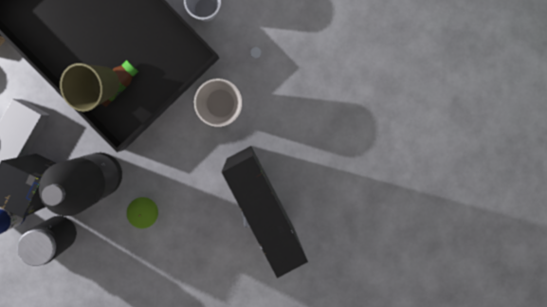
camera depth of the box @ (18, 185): 107 cm
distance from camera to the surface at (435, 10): 127 cm
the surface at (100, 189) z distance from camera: 108 cm
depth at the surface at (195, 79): 122 cm
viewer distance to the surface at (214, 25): 125 cm
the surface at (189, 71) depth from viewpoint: 125 cm
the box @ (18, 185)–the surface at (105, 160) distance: 16 cm
